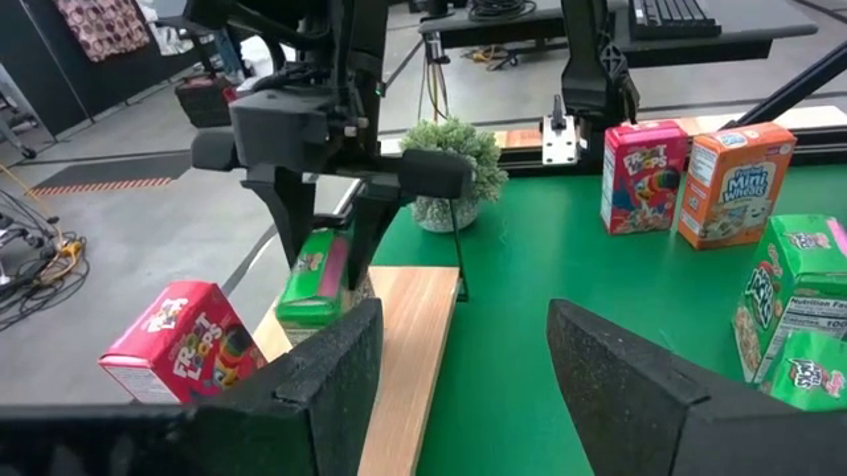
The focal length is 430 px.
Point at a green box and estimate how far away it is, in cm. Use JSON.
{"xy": [792, 299], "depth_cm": 28.0}
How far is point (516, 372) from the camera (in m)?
0.392
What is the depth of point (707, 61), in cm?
87.3
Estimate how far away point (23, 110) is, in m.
4.053
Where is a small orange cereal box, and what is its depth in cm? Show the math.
Location: (739, 156)
Edge pixels: (723, 246), (748, 125)
Apparent size = sqrt((748 - 723)**2 + (246 - 125)**2) = 124 px
True size ~ 12.7 cm
Depth = focal length * true size / apparent size = 430 * 12.7 / 124 = 44.0 cm
